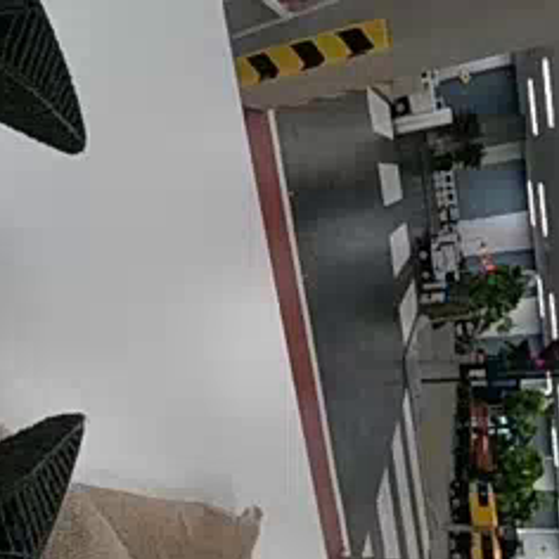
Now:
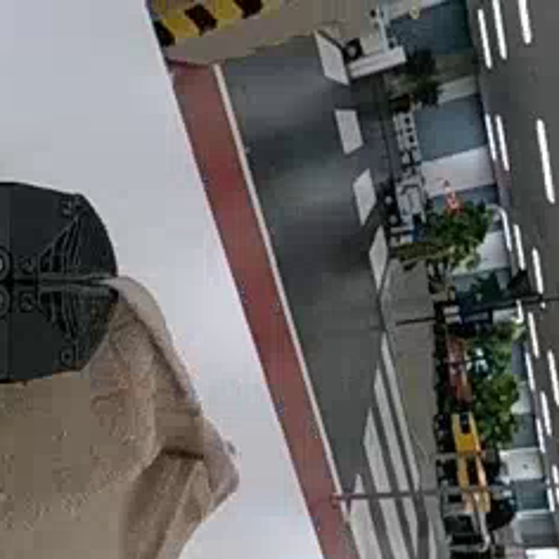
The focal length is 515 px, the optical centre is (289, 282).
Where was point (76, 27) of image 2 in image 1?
[169, 74]
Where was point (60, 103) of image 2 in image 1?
[146, 146]
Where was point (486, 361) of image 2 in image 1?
[510, 430]
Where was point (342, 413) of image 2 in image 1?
[357, 469]
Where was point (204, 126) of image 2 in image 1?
[252, 168]
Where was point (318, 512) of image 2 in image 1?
out of view
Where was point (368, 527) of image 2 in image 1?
out of view
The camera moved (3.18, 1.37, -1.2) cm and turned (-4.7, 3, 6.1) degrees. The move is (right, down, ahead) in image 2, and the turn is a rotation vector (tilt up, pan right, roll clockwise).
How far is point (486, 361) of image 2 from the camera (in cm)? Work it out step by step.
In image 1: (510, 430)
Lens distortion: small
With the camera's turn undone = (510, 430) rotated by (4.7, -3, -6.1) degrees = (487, 361)
Parallax in x = 487 - 486 = 1 px, too small to triangulate
Estimated depth ≈ 1248.2 cm
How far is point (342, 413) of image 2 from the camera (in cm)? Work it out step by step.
In image 1: (357, 469)
Lens distortion: small
With the camera's turn undone = (357, 469) rotated by (4.7, -3, -6.1) degrees = (345, 415)
Parallax in x = 345 - 342 = 3 px, too small to triangulate
Estimated depth ≈ 412.7 cm
